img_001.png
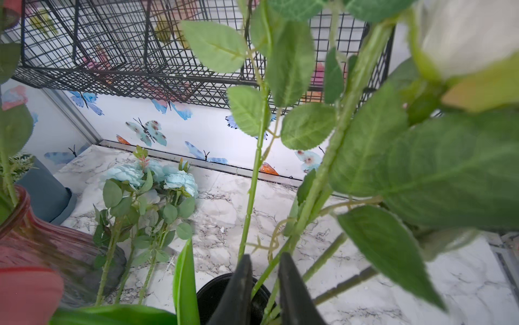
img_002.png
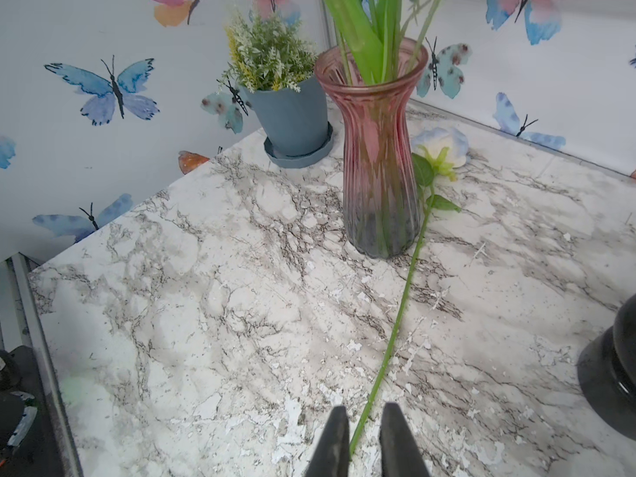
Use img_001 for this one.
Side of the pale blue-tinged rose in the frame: left.
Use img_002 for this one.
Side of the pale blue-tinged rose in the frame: right.
